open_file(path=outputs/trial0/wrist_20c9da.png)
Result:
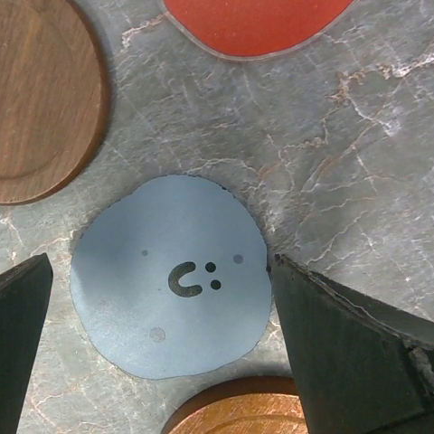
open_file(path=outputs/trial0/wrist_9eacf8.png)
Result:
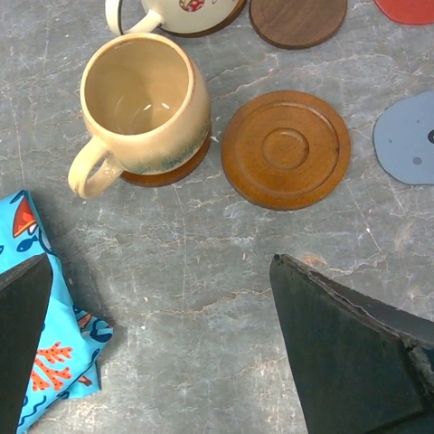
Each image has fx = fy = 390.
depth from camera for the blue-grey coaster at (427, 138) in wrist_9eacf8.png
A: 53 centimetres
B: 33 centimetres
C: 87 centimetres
B
